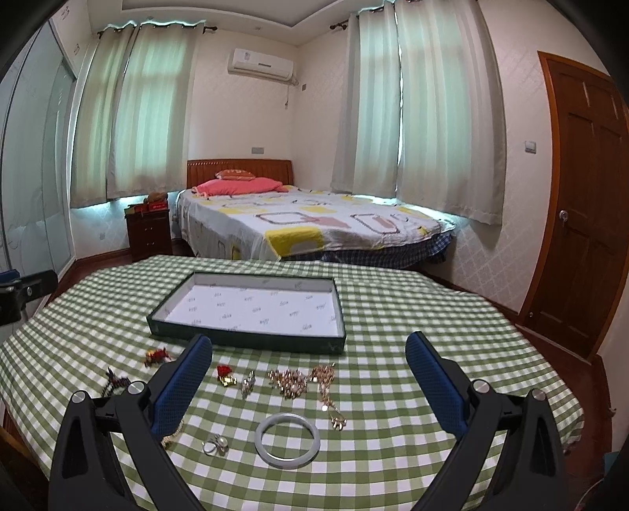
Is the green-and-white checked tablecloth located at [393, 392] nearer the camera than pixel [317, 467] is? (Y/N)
N
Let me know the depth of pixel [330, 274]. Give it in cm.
67.0
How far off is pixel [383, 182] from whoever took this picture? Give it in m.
1.831
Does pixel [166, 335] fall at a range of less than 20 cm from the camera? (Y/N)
N
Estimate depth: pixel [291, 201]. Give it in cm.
163.1
